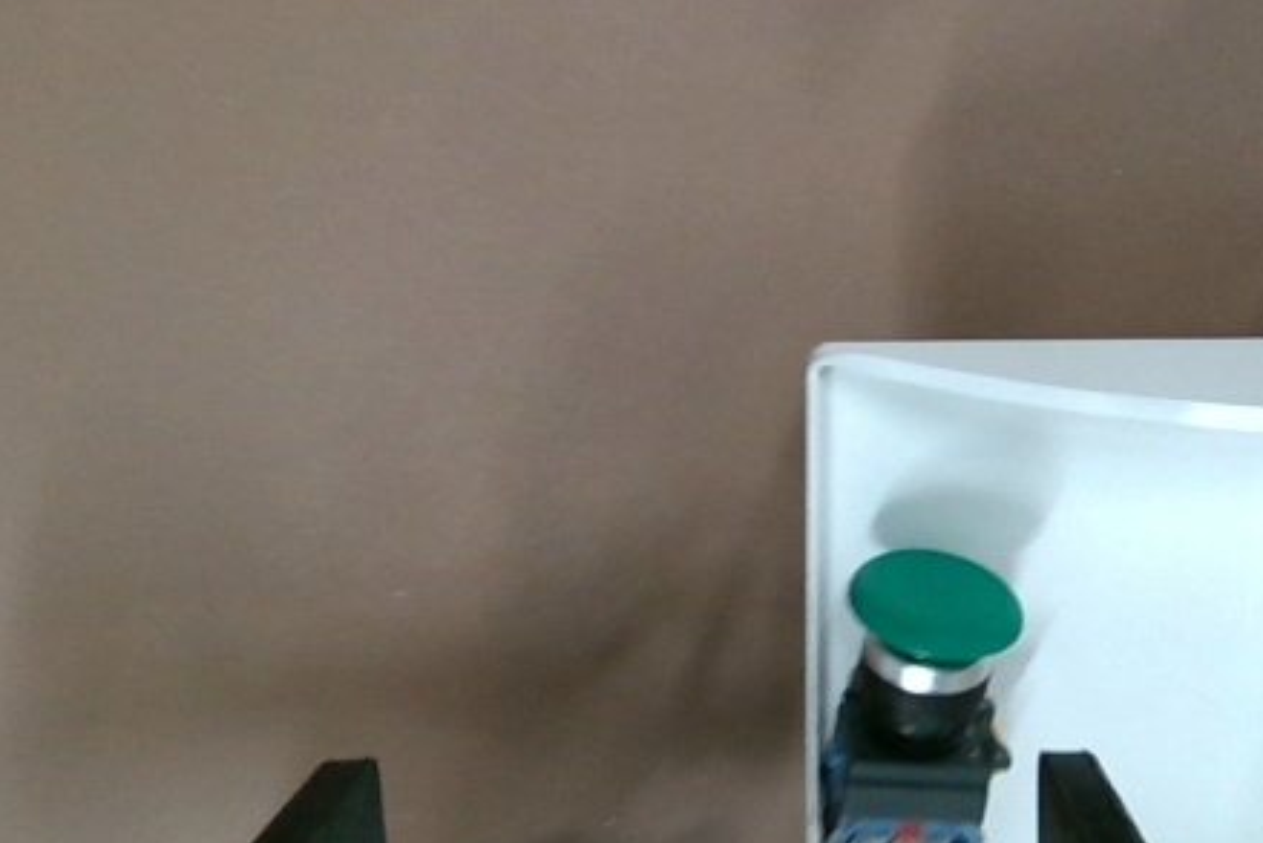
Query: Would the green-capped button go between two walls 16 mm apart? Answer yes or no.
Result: no
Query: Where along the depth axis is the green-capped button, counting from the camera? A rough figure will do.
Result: 238 mm
